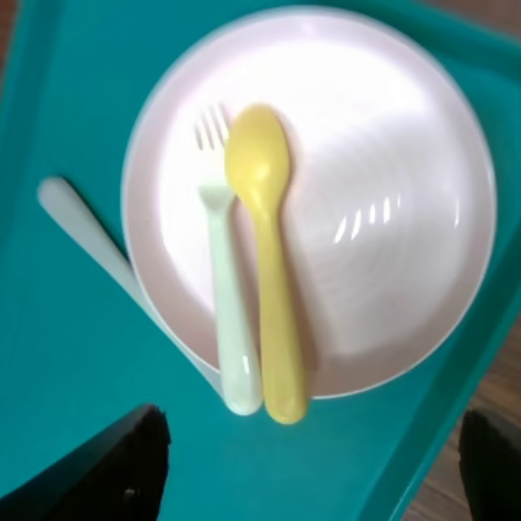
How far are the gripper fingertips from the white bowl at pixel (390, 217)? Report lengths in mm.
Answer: Close to 152 millimetres.
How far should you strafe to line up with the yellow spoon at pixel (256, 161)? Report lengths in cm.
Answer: Maybe 3.0 centimetres to the left.
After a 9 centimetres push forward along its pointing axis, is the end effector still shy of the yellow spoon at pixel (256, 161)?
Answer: yes
